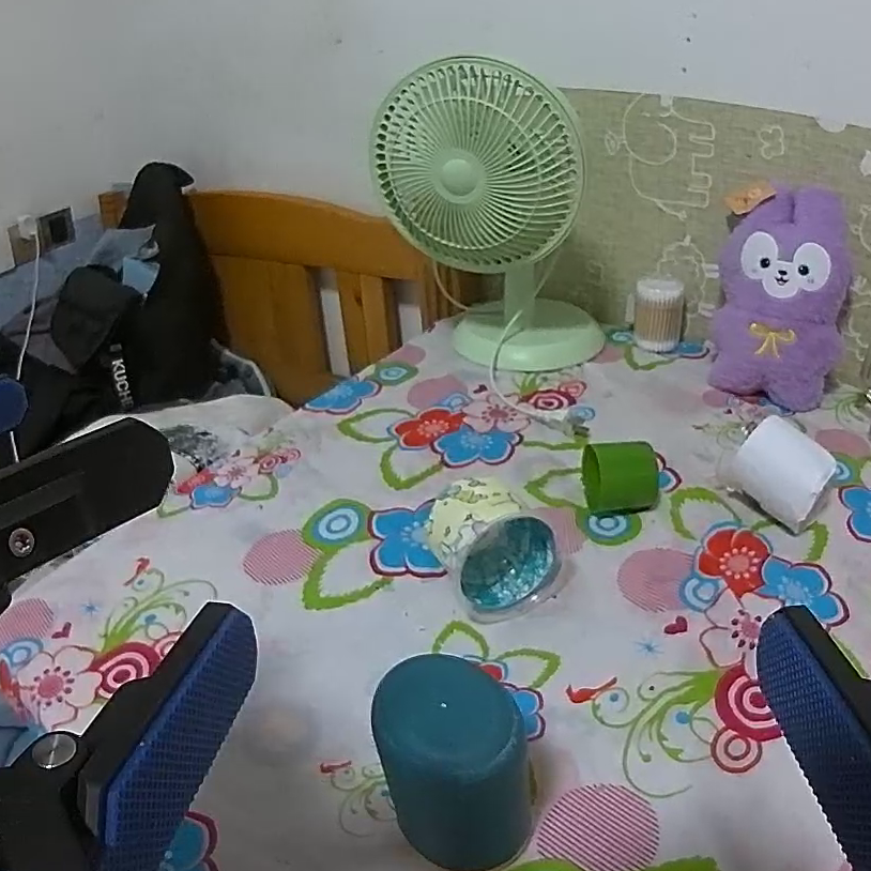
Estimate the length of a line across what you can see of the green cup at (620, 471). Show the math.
True size: about 5.1 cm
Edge pixels: (620, 442), (620, 512)
Size in pixels = 512 - 442 = 70 px
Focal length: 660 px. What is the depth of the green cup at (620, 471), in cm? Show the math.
Depth = focal length * true size / size in pixels = 660 * 5.1 / 70 = 48.1 cm
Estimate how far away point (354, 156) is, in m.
0.883
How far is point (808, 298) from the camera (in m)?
0.581
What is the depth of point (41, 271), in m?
1.141
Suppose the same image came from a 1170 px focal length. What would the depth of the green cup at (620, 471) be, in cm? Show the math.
Depth = focal length * true size / size in pixels = 1170 * 5.1 / 70 = 85.2 cm
